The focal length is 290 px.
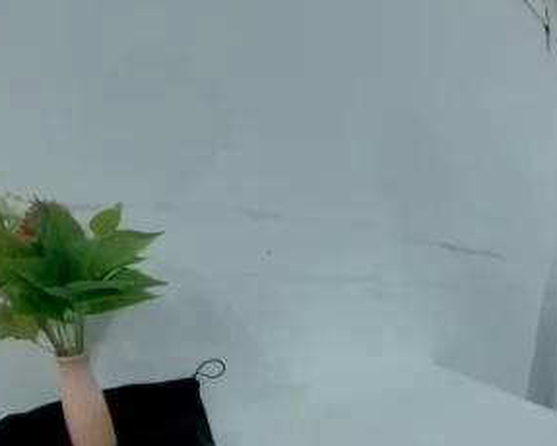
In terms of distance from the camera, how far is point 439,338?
61.5 cm

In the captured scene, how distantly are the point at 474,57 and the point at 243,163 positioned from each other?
2.395 feet

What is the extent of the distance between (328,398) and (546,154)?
3.778ft

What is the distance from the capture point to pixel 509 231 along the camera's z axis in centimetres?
72.8

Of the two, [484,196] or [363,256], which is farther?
[484,196]

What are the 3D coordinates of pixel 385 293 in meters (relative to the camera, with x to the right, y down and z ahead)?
(0.217, 0.143, 0.581)

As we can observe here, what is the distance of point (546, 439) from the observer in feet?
0.697

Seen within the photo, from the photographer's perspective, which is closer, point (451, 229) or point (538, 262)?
point (451, 229)

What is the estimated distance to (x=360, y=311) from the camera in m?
0.563

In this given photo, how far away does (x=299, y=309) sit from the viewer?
53.1 cm

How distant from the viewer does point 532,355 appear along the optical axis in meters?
0.750

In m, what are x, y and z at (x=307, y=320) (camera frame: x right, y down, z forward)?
(0.046, 0.177, 0.532)

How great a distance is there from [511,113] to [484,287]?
59.3 centimetres

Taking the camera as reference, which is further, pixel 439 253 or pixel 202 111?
pixel 439 253

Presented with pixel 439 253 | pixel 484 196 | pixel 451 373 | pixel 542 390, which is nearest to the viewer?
pixel 451 373

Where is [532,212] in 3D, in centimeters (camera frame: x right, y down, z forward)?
(83.4, -10.4, 77.8)

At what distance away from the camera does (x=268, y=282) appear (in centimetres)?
52.4

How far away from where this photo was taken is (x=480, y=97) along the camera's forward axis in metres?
0.726

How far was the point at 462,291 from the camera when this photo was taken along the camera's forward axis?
2.129 feet

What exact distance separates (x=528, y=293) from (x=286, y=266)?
874 millimetres

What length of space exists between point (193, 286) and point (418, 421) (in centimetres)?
41.5

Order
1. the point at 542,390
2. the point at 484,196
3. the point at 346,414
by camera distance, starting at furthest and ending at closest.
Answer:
1. the point at 542,390
2. the point at 484,196
3. the point at 346,414

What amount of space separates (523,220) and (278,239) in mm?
805
